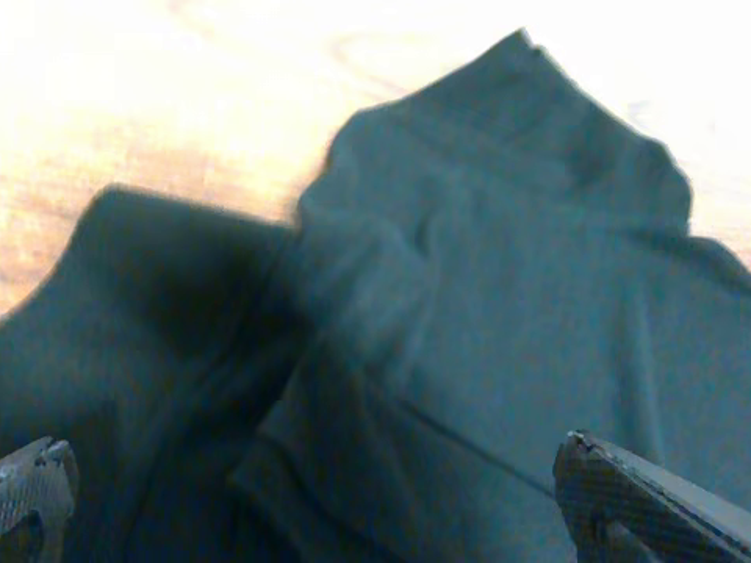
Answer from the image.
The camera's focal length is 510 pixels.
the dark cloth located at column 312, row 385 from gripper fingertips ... 81 mm.
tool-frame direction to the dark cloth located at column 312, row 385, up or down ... Down.
